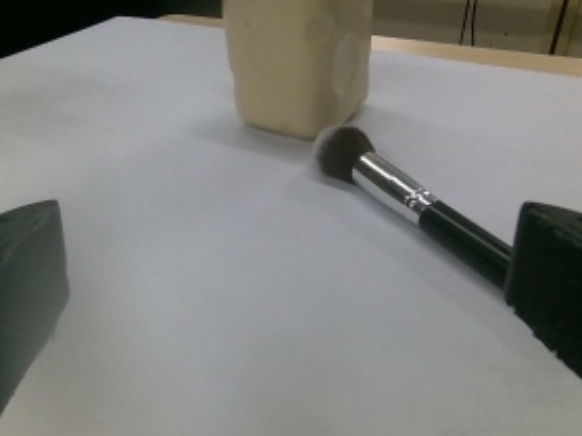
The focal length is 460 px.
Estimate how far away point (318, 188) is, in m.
0.27
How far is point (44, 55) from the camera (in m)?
0.57
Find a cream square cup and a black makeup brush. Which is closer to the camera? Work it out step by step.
Cream square cup: pixel (299, 36), depth ~ 26.8 cm
Black makeup brush: pixel (409, 195), depth ~ 22.9 cm
Depths: 22.9 < 26.8
Closer: black makeup brush
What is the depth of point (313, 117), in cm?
29.8
